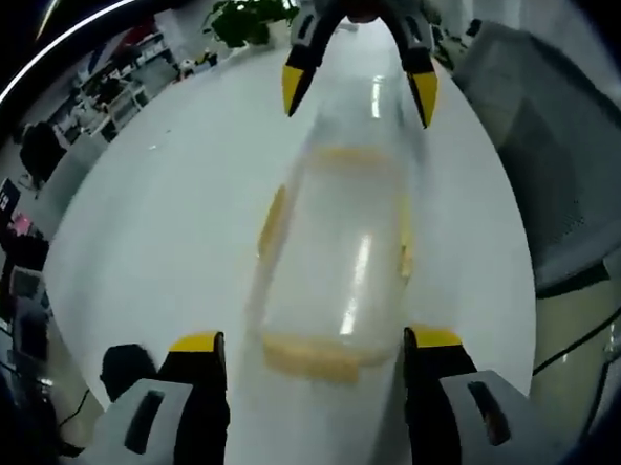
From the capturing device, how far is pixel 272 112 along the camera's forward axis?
30.5 cm

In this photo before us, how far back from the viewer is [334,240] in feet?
0.579

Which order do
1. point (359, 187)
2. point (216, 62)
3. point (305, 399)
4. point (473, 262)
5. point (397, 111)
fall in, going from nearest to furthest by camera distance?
point (305, 399) < point (473, 262) < point (359, 187) < point (397, 111) < point (216, 62)

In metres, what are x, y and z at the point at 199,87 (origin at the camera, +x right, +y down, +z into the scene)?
(-0.352, -0.454, 0.527)

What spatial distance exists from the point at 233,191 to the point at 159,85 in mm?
3296

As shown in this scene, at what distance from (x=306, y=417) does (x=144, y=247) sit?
0.255m

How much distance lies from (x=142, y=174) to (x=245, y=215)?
292 mm

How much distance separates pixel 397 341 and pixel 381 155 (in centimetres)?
17.7

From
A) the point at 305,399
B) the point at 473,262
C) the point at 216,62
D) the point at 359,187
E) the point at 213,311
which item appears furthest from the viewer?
the point at 216,62

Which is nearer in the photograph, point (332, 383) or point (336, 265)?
point (332, 383)

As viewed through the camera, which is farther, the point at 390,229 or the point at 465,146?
the point at 465,146

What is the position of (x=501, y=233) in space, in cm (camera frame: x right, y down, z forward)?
(17.1, 0.1, 14.5)

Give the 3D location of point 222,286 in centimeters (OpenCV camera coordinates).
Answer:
(-7.4, 4.6, 17.5)

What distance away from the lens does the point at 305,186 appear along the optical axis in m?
0.211

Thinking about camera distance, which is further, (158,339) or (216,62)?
(216,62)

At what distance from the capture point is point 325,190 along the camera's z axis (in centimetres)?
20.4

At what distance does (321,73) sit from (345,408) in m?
0.503

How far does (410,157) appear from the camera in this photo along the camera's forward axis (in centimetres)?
20.6

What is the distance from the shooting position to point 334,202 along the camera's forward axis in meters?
0.195

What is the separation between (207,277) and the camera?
0.183m

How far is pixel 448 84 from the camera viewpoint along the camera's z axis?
28.3 cm

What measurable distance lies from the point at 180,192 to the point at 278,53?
1.949 ft

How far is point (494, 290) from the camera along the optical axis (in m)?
0.125
